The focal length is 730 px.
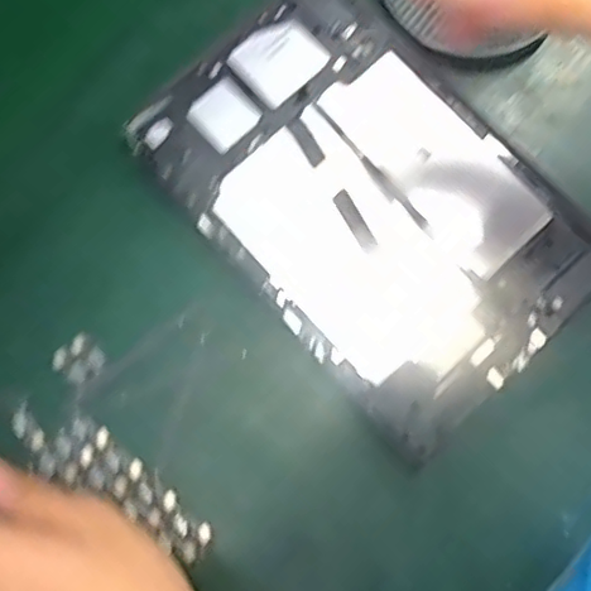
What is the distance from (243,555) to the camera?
1.333 ft

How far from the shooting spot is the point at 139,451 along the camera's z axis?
41.3cm

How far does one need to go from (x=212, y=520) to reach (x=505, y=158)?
254mm

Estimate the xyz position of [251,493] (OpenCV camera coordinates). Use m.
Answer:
(-0.023, 0.107, 0.410)

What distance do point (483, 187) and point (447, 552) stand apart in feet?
0.652

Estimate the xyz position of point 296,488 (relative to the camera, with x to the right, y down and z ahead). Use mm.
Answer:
(1, 104, 408)

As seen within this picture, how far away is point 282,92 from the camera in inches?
16.00

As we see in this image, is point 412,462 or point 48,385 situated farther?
point 48,385

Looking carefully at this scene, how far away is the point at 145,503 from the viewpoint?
0.408 m

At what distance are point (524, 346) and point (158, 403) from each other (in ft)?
0.663

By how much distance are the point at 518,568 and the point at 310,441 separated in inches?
5.14

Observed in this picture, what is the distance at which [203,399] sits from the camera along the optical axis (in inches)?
16.39

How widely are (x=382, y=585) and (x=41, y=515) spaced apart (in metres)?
0.177

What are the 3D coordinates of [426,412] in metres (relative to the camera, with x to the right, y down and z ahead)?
(0.068, 0.060, 0.378)

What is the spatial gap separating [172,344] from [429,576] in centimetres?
18.9

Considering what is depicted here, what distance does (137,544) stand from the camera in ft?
1.221

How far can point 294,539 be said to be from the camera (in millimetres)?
405

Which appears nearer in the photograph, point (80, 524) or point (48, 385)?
point (80, 524)

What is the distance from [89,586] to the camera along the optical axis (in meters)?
0.354

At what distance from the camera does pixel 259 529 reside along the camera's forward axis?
408mm
